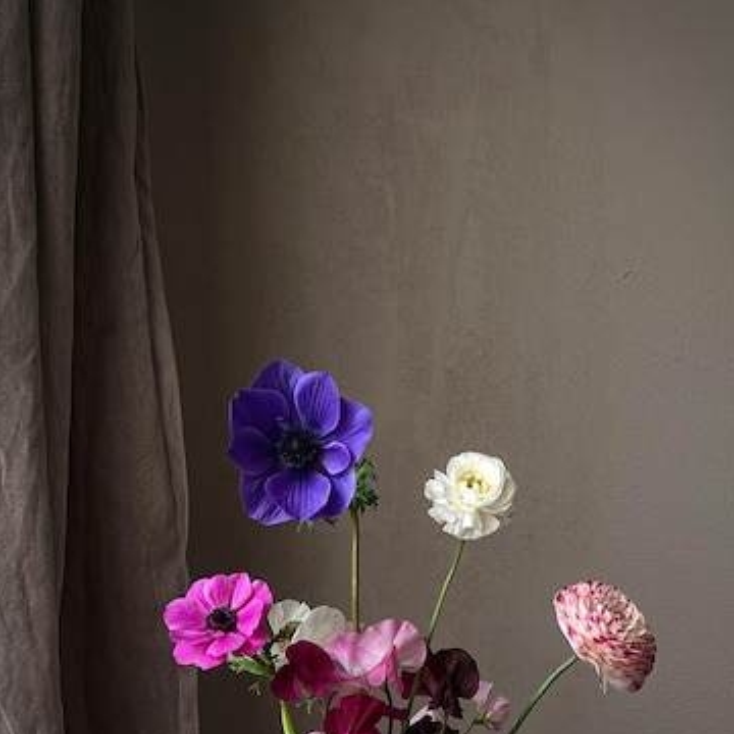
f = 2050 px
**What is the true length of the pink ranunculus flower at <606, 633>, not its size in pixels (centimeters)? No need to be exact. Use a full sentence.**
Measured along its longest side, the pink ranunculus flower at <606, 633> is about 6cm.

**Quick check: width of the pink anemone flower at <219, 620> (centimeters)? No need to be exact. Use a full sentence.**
From the image, the width of the pink anemone flower at <219, 620> is estimated at 6cm.

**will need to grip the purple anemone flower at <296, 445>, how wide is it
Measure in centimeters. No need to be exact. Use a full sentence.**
The width of the purple anemone flower at <296, 445> is 8cm.

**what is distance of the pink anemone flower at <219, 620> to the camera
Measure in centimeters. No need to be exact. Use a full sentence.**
Looking through the camera, the pink anemone flower at <219, 620> is about 104cm away.

